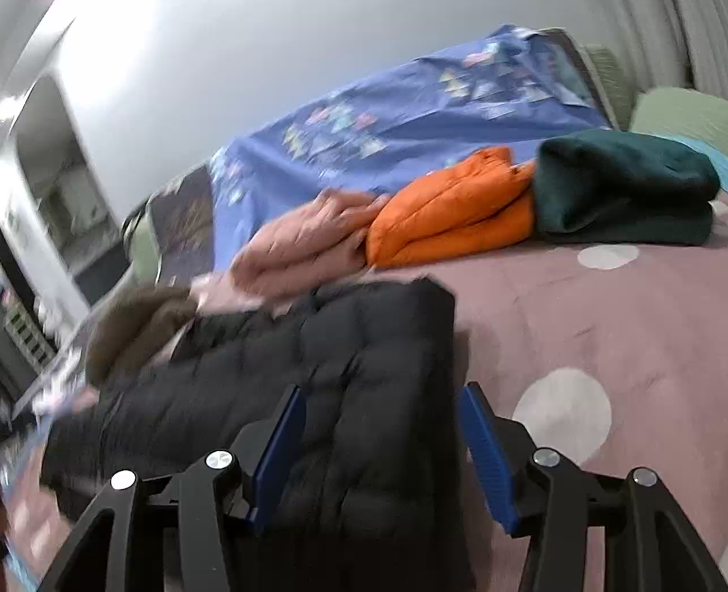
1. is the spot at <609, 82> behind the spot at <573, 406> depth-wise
yes
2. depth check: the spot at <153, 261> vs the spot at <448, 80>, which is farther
the spot at <153, 261>
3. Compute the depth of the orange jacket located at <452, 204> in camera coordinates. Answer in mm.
400 mm
